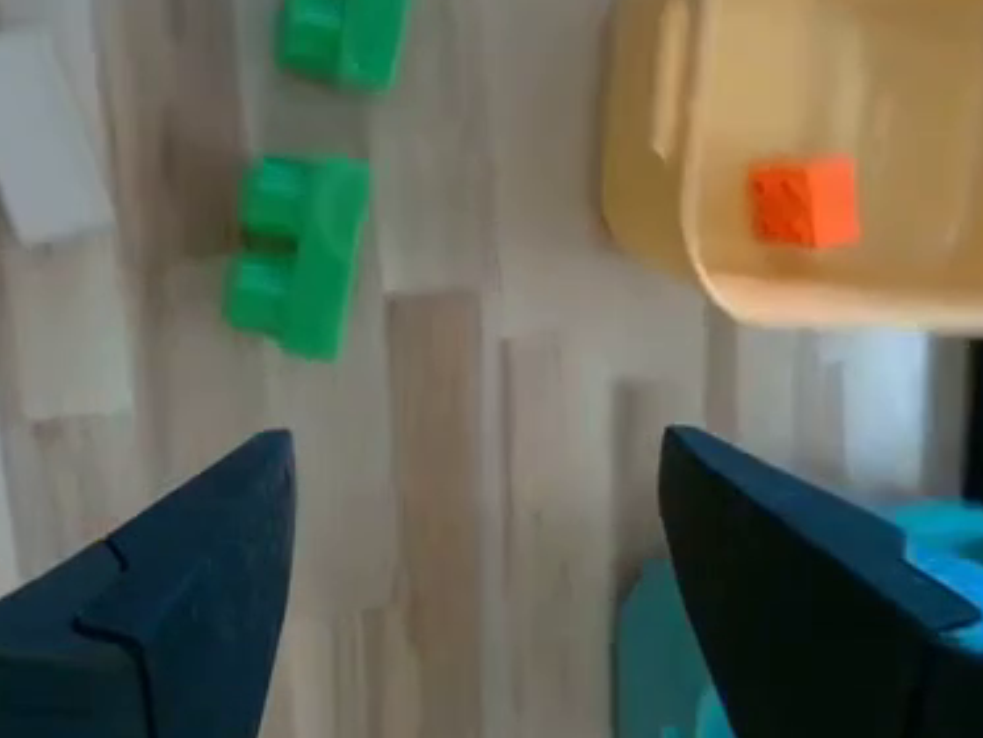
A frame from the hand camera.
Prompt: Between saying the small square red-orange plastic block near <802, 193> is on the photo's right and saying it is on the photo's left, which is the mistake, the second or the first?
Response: the second

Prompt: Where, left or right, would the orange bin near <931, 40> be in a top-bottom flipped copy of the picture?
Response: right

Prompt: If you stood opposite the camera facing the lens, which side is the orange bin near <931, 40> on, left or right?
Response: left

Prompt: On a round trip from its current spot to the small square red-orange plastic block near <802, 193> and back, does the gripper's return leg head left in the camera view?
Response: yes

